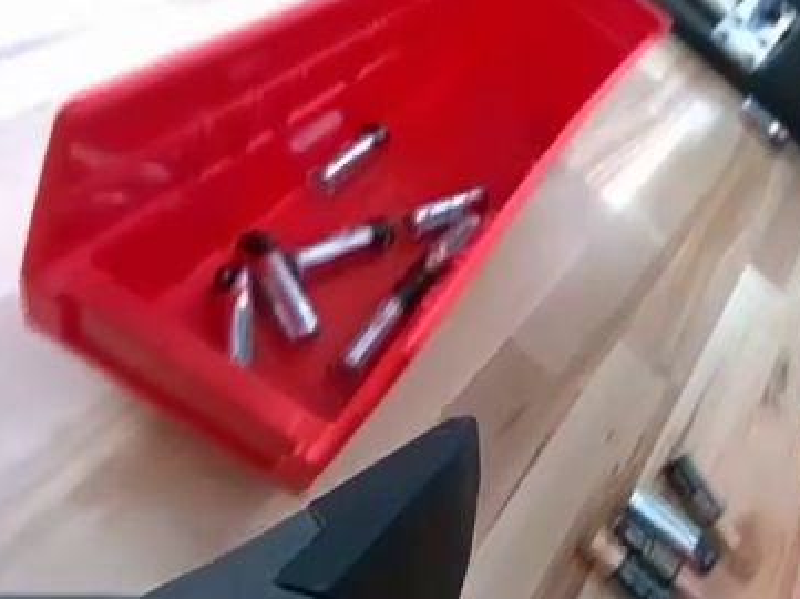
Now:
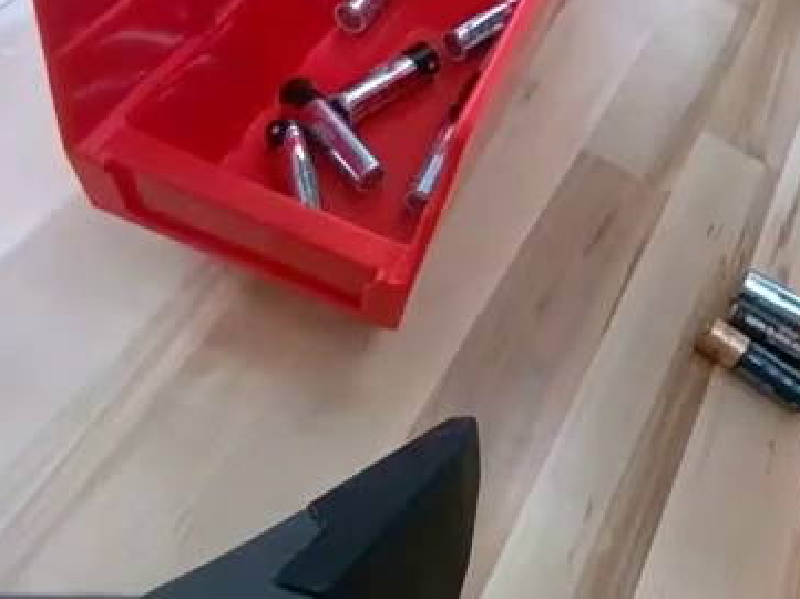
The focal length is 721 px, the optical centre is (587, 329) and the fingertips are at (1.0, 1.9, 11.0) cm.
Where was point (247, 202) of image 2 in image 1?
[181, 352]
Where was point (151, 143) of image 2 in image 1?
[105, 281]
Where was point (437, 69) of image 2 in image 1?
[390, 244]
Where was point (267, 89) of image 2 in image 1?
[224, 234]
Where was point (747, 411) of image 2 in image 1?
out of view
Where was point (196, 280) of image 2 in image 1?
[104, 406]
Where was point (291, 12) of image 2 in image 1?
[267, 168]
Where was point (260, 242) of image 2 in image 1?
[182, 388]
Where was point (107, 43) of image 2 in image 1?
[99, 192]
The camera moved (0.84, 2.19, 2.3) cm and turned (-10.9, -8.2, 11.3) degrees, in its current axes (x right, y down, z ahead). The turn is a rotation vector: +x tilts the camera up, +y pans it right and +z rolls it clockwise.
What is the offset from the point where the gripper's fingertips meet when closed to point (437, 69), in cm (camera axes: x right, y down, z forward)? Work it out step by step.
Match in image 1: (390, 244)
Lens distortion: small
With the camera's turn undone = (390, 244) rotated by (10.9, 8.2, -11.3) degrees = (466, 137)
Shift in y = 137 - 69 = 68 px
Pixels from centre = 137 - 329 = -192 px
Depth = (focal length * move down - pixels from centre * move ahead) / shift = (721 * 2.19 - (-192) * 2.3) / 68 = (1578.99 - (-441.6)) / 68 = 2020.59 / 68 = 29.7 cm
Right of the camera = (x - centre x) * depth / focal length = (437 - 587) * 29.7 / 721 = -6.2 cm
Down from the camera = (y - centre y) * depth / focal length = (69 - 329) * 29.7 / 721 = -10.7 cm
Offset = (right, down, depth) - fingertips = (-6.2, -10.7, 29.7) - (1.0, 1.9, 11.0) = (-7.2, -12.6, 18.7) cm
Between the fingers? no
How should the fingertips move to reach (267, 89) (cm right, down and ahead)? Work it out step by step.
Match in image 1: (224, 234)
Lens distortion: small
With the camera's turn undone = (224, 234) rotated by (10.9, 8.2, -11.3) degrees = (311, 163)
Shift in y = 163 - 89 = 74 px
Pixels from centre = 163 - 329 = -166 px
Depth = (focal length * move down - pixels from centre * move ahead) / shift = (721 * 2.19 - (-166) * 2.3) / 74 = (1578.99 - (-381.8)) / 74 = 1960.79 / 74 = 26.5 cm
Right of the camera: about -11.9 cm
Down from the camera: about -8.9 cm
Offset = (right, down, depth) - fingertips = (-11.9, -8.9, 26.5) - (1.0, 1.9, 11.0) = (-12.9, -10.8, 15.5) cm
Between the fingers? no
